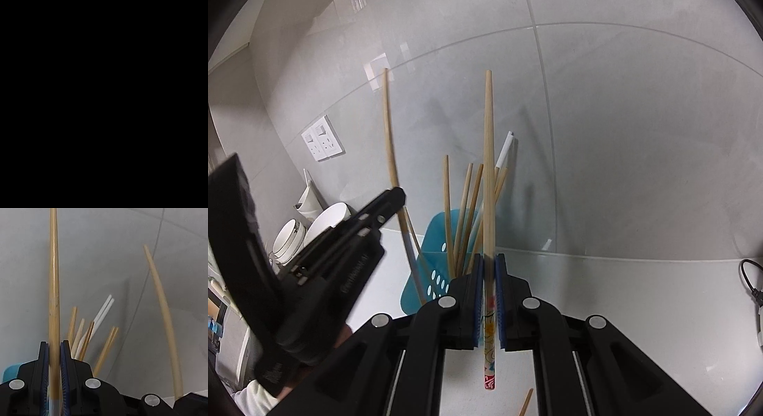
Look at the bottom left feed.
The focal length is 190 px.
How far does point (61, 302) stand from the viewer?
0.224 metres

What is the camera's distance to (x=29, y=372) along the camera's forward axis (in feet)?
0.280

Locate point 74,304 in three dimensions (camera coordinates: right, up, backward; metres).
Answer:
(-0.036, 0.009, -0.230)

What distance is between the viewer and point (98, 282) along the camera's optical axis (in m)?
0.224

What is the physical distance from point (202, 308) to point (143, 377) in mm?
161

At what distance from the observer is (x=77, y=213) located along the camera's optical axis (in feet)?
0.591

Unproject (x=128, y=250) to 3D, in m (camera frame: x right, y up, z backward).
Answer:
(0.031, 0.071, -0.215)

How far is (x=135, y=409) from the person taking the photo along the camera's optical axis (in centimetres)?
7.5

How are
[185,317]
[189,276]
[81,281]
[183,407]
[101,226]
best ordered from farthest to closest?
[185,317] > [189,276] > [81,281] > [101,226] > [183,407]

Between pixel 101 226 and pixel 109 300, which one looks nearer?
pixel 101 226

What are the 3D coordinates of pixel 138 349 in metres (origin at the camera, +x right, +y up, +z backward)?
(0.056, -0.058, -0.294)

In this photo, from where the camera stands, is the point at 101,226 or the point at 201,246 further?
the point at 201,246

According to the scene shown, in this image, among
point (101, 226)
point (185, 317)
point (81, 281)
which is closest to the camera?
point (101, 226)

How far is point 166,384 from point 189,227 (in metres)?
0.301

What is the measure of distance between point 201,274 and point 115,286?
5.61 inches

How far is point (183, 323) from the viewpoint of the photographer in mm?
295

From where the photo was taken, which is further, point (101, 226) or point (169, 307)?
point (169, 307)

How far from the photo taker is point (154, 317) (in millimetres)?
272

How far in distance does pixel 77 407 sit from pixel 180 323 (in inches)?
10.29

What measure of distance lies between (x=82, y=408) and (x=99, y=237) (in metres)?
0.177

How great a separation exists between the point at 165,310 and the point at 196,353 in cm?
25.2

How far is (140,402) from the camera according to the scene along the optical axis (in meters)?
0.075

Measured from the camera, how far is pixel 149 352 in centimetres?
30.5
